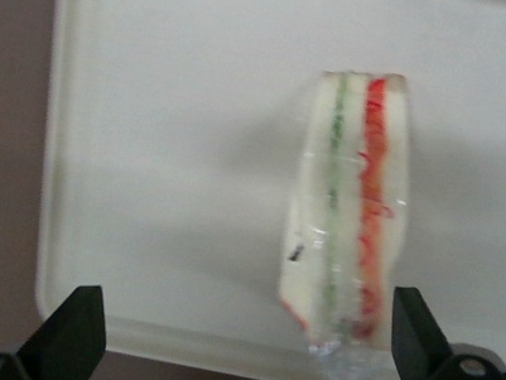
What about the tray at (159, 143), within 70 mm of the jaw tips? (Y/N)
N
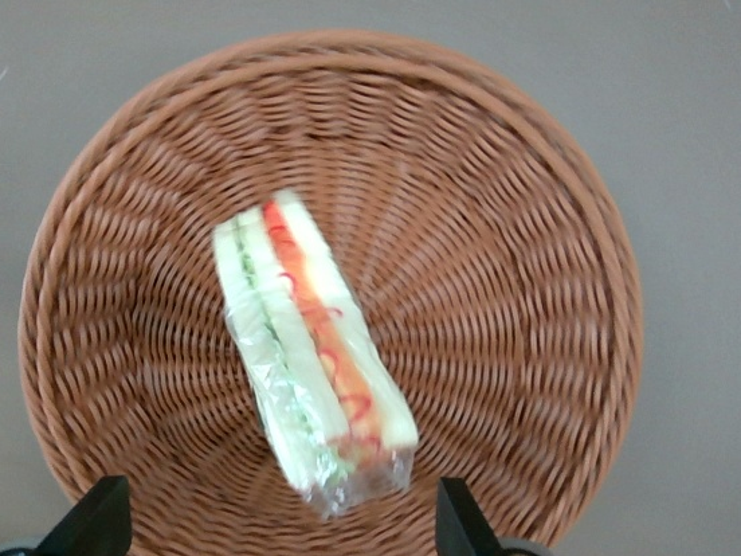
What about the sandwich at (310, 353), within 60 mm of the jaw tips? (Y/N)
Y
